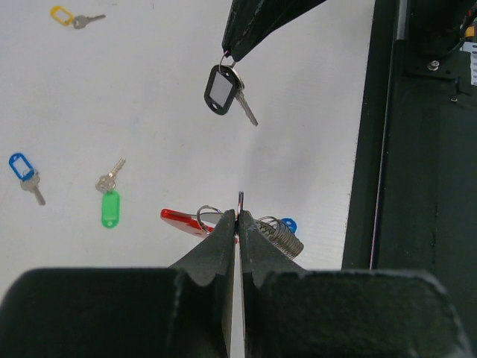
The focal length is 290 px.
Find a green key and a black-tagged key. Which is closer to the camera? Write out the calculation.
Green key: at (112, 199), depth: about 37.2 cm
Black-tagged key: at (224, 85), depth: about 18.9 cm
Compare the depths: 18.9 < 37.2
Closer to the camera: black-tagged key
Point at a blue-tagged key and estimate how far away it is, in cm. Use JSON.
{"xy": [19, 163], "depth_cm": 39.9}
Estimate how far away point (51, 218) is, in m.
0.374
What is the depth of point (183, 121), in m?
0.404
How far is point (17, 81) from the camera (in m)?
0.443
